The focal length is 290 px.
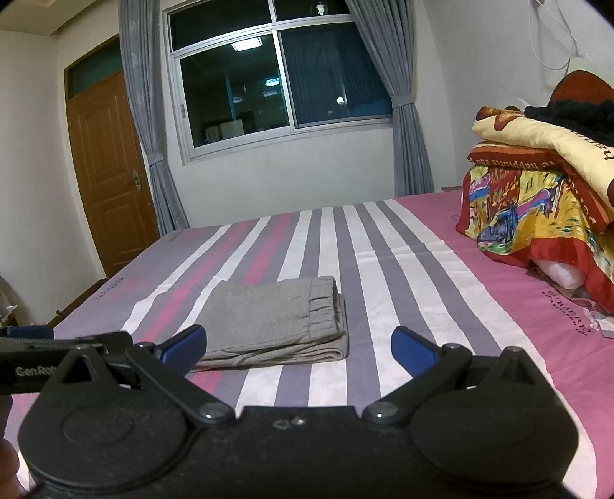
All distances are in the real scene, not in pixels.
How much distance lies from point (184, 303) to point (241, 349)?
34.4 centimetres

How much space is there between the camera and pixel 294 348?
17.39 inches

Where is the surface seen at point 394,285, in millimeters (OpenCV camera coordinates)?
(204, 47, 601)

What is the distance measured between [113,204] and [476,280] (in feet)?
8.477

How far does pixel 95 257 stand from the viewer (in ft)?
7.435

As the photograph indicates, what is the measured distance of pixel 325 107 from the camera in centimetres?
185.2

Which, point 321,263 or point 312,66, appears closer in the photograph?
point 321,263

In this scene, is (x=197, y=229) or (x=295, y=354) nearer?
(x=295, y=354)

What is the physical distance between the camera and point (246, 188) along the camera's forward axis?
2022 millimetres

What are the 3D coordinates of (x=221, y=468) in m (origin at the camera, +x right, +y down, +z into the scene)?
(-0.014, 0.037, 0.040)

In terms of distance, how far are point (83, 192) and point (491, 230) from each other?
2.918 m

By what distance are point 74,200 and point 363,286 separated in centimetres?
272.1

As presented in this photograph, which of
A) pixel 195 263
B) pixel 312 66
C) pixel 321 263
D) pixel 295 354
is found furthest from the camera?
pixel 312 66

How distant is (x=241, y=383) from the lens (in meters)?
0.411

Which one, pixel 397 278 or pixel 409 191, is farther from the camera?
pixel 409 191

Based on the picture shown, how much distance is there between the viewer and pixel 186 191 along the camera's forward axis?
2.038 meters

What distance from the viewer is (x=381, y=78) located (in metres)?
1.631

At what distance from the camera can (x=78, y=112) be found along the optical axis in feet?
5.597

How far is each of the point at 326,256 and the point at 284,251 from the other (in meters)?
0.159

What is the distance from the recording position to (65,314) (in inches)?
71.53

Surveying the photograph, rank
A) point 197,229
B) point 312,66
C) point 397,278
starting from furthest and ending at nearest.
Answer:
point 312,66, point 197,229, point 397,278

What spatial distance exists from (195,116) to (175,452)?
91.54 inches

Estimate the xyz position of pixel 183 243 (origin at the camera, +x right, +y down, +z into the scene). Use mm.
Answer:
(-537, -92, 1231)
